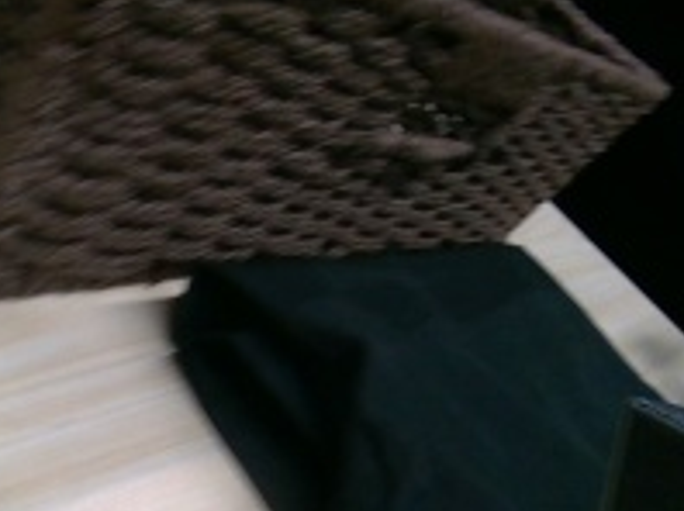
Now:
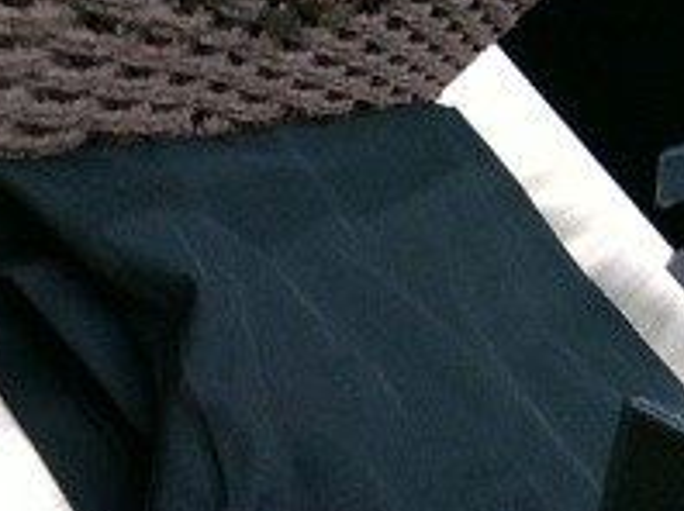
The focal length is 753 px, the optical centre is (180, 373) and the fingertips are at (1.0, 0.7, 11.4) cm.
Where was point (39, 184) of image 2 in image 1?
[247, 276]
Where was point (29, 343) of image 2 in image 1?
[233, 389]
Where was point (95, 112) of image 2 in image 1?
[263, 236]
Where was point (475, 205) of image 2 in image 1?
[547, 319]
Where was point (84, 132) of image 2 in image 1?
[254, 251]
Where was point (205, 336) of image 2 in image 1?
[371, 382]
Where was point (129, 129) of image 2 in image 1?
[281, 251]
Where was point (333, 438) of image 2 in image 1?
[460, 467]
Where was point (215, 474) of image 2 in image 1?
[386, 473]
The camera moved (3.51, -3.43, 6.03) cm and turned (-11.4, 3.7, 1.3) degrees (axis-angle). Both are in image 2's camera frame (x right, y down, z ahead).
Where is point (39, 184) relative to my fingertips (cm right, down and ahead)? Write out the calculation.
Match in image 1: (247, 276)
Lens distortion: small
Corrected for the turn = (247, 276) rotated by (11.4, -3.7, -1.3) degrees = (196, 117)
Shift in x = 196 − 39 = 157 px
Pixels from centre = 196 − 180 = 16 px
Depth = (focal length × move right − pixels from centre × move ahead) ÷ shift = (753 × 3.51 − 16 × 6.03) ÷ 157 = (2643.03 − 96.48) ÷ 157 = 2546.55 ÷ 157 = 16.2 cm
Right of the camera = (x − centre x) × depth ÷ focal length = (39 − 180) × 16.2 ÷ 753 = -3.0 cm
Down from the camera = (y − centre y) × depth ÷ focal length = (184 − 373) × 16.2 ÷ 753 = -4.1 cm
From the fingertips = (right, down, depth) − fingertips = (-3.0, -4.1, 16.2) − (1.0, 0.7, 11.4) = (-4.0, -4.8, 4.8) cm
Between the fingers? no
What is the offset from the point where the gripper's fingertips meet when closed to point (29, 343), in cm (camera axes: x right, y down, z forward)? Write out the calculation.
Match in image 1: (233, 389)
Lens distortion: small
Corrected for the turn = (233, 389) rotated by (11.4, -3.7, -1.3) degrees = (183, 237)
Shift in x = 183 − 29 = 154 px
Pixels from centre = 183 − 180 = 3 px
Depth = (focal length × move right − pixels from centre × move ahead) ÷ shift = (753 × 3.51 − 3 × 6.03) ÷ 154 = (2643.03 − 18.09) ÷ 154 = 2624.94 ÷ 154 = 17.0 cm
Right of the camera = (x − centre x) × depth ÷ focal length = (29 − 180) × 17.0 ÷ 753 = -3.4 cm
Down from the camera = (y − centre y) × depth ÷ focal length = (343 − 373) × 17.0 ÷ 753 = -0.7 cm
From the fingertips = (right, down, depth) − fingertips = (-3.4, -0.7, 17.0) − (1.0, 0.7, 11.4) = (-4.4, -1.4, 5.6) cm
Between the fingers? no
